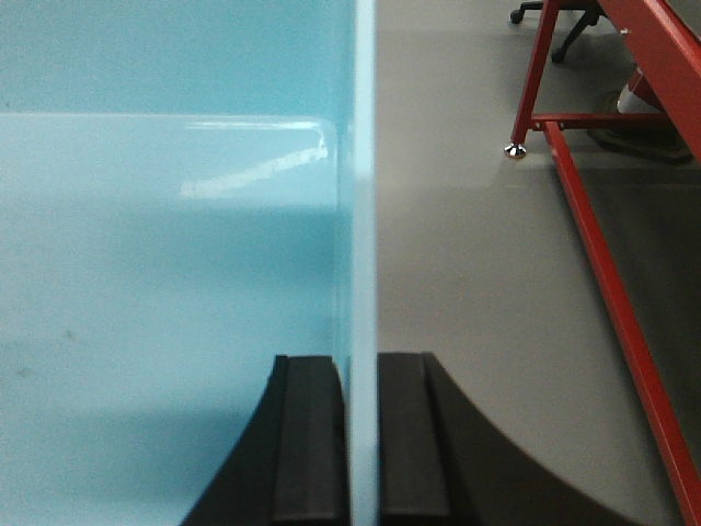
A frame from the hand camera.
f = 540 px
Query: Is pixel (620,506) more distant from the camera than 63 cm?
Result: Yes
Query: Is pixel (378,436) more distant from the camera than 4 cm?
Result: Yes
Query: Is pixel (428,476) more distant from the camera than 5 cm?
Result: Yes
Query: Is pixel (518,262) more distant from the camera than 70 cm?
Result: Yes
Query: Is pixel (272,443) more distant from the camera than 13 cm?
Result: No
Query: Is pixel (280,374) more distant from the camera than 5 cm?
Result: Yes
